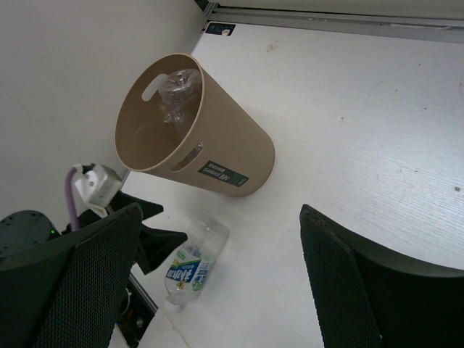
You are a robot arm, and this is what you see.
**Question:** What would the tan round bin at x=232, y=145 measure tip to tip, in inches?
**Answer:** 11.2 in end to end.

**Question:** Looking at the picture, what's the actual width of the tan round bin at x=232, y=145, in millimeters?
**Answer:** Close to 168 mm.

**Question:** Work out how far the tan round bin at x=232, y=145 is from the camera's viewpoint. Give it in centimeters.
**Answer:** I'd estimate 44.0 cm.

